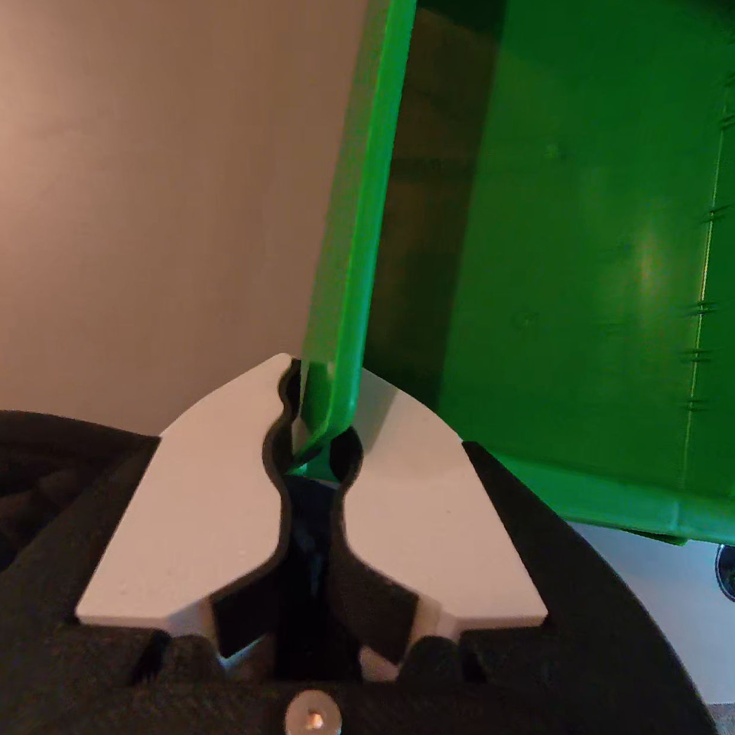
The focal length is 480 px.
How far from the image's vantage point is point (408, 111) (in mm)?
202

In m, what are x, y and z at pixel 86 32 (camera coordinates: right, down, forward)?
(-0.099, -0.116, 0.162)

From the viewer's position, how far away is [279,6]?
18.8 cm

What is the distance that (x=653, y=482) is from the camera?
228 millimetres

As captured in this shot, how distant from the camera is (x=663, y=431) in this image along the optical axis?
233 mm

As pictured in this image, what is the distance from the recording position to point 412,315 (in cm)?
19.6

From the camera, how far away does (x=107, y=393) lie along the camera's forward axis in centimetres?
15.3

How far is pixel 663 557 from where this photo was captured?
9.04 inches

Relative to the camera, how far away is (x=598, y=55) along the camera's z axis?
0.782 ft

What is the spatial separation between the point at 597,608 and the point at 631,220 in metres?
0.214

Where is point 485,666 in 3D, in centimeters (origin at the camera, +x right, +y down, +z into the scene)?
(1.4, 3.7, 5.9)

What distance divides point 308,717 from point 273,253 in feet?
0.511

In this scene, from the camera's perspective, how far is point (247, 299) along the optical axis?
17.4cm

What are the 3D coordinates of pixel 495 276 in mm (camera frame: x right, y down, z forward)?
(51, -37, 210)

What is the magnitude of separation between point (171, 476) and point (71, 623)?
29mm
